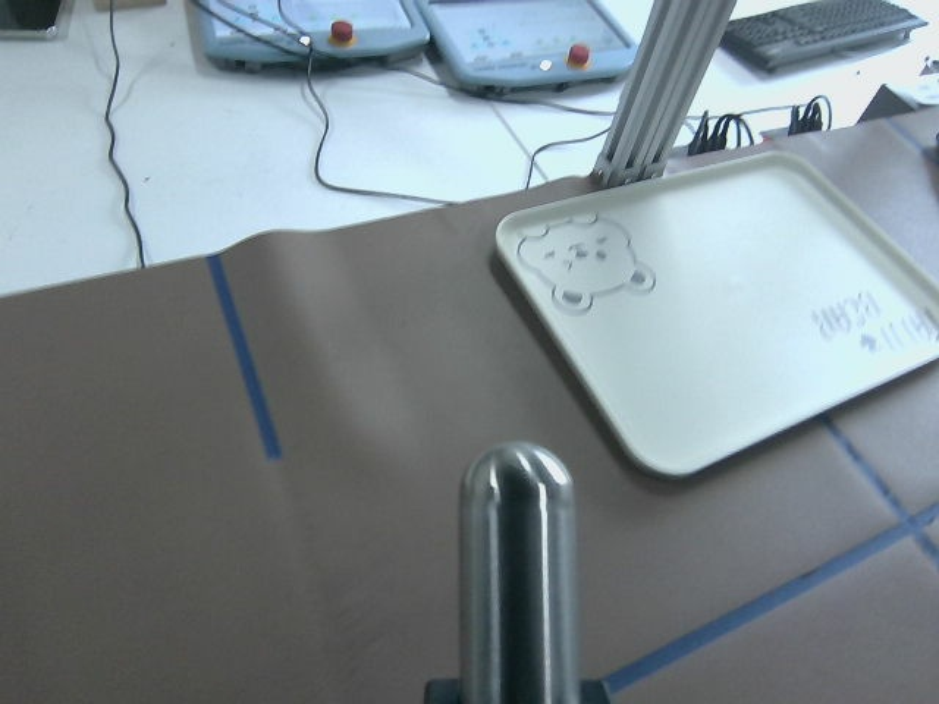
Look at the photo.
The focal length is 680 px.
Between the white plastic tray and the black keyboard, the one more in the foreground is the white plastic tray.
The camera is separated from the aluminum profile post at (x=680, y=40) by 0.56m.
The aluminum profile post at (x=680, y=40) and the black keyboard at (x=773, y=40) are 0.68m apart.
